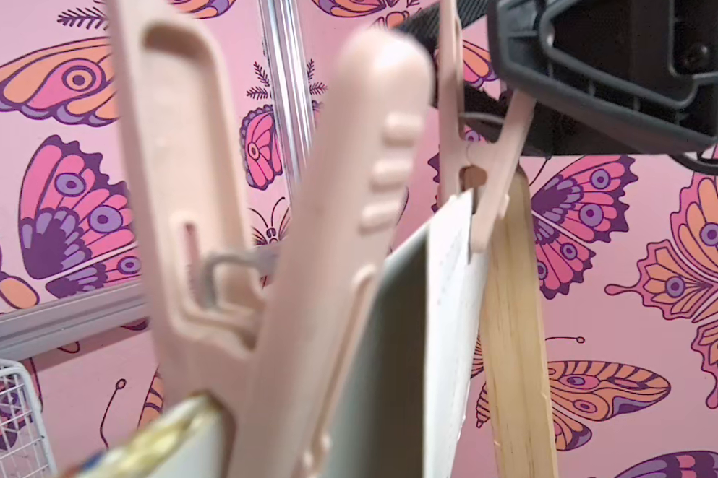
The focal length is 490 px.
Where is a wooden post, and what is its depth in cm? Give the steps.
Location: (513, 326)
Endpoints: (496, 445), (554, 440)
Size in the image = √((554 - 496)² + (445 - 440)²) = 58 px
Real size ≈ 2.6 cm
Depth = focal length · real size / size in the image = 490 · 2.6 / 58 = 22.0 cm
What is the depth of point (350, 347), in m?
0.061
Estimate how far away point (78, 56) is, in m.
0.430
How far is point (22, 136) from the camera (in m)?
0.386
